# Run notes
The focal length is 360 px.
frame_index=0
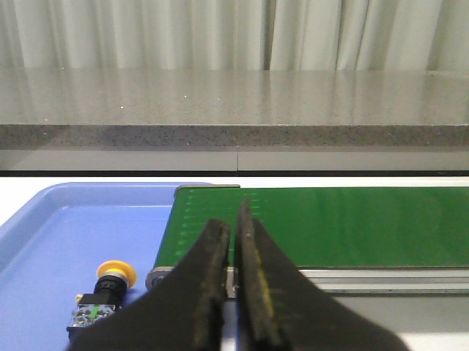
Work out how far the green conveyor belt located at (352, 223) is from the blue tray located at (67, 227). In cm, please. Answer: 36.2 centimetres.
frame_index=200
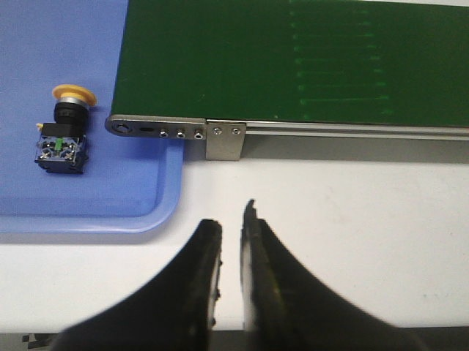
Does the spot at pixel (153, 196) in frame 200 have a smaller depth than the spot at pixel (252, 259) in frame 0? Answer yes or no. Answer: No.
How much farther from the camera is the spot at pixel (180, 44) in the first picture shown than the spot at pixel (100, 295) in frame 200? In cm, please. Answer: 83.5 centimetres.
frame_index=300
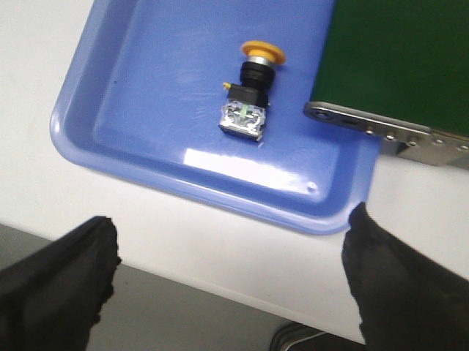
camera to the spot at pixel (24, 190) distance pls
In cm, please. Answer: 32.7 centimetres.
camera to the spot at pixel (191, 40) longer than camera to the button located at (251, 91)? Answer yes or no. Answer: Yes.
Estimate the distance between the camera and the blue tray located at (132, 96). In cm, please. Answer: 33.7 centimetres.
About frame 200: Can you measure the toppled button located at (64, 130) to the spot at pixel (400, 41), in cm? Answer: 32.1 centimetres.
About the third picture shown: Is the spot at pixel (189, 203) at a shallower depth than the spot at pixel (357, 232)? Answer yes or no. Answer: No.
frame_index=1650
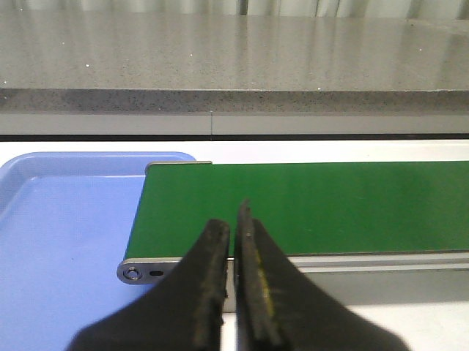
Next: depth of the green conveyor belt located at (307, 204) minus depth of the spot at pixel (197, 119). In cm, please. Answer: -23.4 centimetres.
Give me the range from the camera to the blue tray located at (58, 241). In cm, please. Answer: 41.4 centimetres.
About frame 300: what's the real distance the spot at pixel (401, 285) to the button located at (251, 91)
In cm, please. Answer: 22.9 centimetres.
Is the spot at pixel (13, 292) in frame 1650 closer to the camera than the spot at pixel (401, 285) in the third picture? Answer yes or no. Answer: No.
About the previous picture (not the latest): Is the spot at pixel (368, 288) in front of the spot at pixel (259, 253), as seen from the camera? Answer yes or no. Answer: Yes.
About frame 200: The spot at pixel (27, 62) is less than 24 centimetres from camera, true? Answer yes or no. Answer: No.
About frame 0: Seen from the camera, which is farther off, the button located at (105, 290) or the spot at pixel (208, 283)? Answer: The button located at (105, 290).
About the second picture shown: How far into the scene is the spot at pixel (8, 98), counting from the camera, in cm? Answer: 36.4 centimetres.
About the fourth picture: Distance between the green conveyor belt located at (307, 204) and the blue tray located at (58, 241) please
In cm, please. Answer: 28.4 centimetres.
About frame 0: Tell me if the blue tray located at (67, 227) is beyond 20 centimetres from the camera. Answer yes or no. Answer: Yes.
